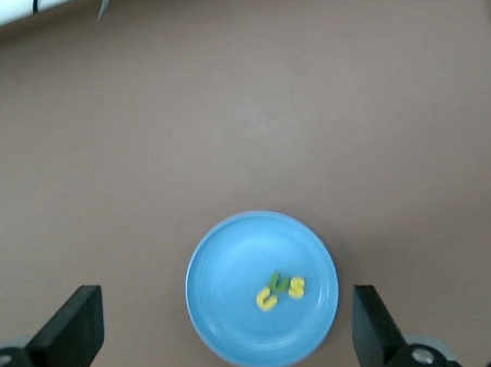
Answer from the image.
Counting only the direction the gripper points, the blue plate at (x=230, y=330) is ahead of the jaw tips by 37 cm.
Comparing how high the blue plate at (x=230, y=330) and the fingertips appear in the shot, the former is lower.
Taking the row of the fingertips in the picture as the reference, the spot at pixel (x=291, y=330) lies below it.
